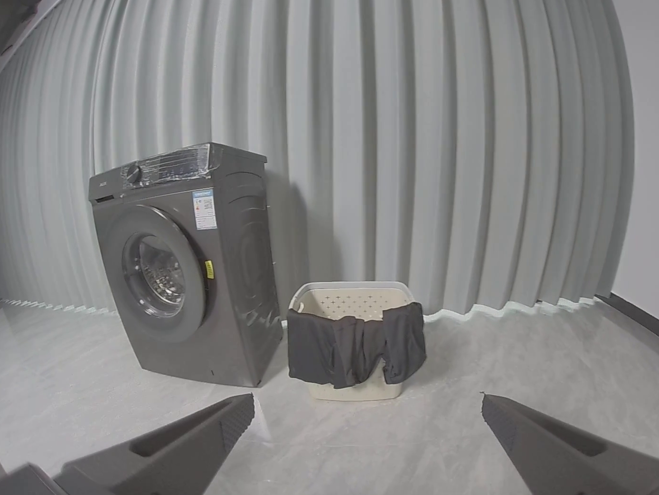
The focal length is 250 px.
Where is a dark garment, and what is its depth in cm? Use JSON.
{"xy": [338, 353], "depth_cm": 66.9}
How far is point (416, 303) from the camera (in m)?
0.705
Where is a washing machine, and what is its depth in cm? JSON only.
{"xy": [183, 231], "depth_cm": 63.1}
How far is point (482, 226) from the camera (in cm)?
119.0
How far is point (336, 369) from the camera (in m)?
0.679
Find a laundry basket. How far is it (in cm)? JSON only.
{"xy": [335, 300], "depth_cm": 92.8}
